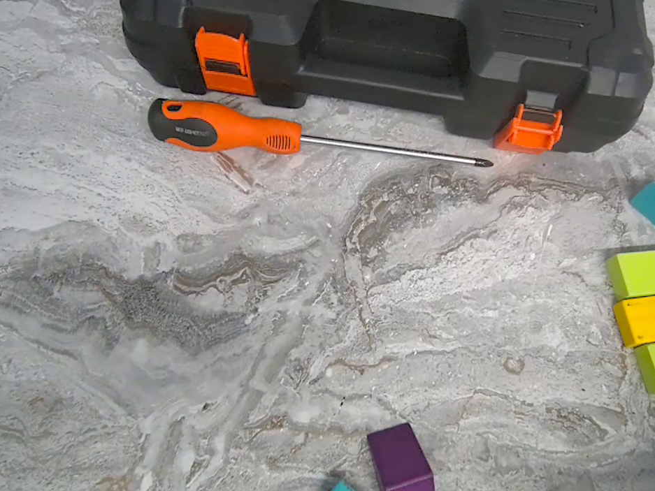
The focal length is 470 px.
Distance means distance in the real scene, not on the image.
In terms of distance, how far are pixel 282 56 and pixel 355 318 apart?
0.174m

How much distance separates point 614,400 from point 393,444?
0.498 feet

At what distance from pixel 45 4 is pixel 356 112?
0.927 ft

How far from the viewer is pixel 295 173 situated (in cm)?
36.2

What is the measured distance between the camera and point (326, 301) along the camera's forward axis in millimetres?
322

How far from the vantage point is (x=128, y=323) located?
0.319 meters

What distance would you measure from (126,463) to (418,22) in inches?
12.96

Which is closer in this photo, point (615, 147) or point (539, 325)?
point (539, 325)

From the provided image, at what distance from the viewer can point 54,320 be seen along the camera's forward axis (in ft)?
1.053

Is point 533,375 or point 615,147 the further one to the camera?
point 615,147

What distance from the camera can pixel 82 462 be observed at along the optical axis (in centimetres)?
28.7

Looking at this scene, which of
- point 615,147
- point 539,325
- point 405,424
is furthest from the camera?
point 615,147

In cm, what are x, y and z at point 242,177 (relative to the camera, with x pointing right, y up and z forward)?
(-6.2, 4.7, 36.1)

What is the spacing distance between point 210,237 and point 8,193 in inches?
5.94

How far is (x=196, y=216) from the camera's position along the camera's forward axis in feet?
1.145

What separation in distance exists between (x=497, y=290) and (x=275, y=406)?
16.9cm

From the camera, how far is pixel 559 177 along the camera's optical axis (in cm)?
35.9

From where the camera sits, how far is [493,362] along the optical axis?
11.96 inches

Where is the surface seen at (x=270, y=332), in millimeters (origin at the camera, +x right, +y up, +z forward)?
(-37, -55, 315)

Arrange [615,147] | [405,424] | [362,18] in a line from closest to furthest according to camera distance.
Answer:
[405,424], [362,18], [615,147]

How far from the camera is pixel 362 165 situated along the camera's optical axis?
36.5cm

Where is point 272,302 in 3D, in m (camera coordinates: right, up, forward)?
(-0.037, -0.037, 0.323)
